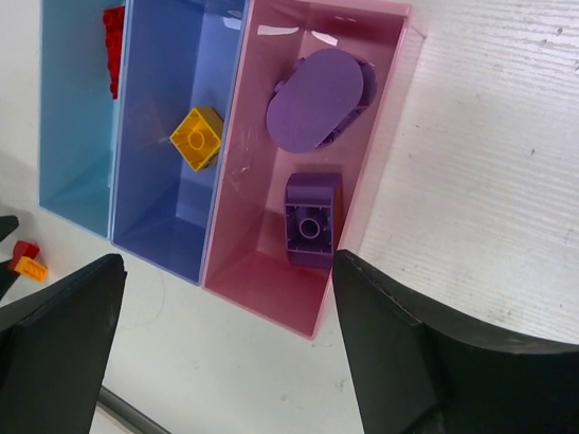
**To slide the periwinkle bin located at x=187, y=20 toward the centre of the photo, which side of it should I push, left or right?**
left

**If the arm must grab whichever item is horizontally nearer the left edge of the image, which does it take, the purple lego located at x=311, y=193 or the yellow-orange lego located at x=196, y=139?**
the yellow-orange lego

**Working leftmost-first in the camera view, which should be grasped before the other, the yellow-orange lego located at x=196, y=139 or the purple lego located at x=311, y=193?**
the yellow-orange lego

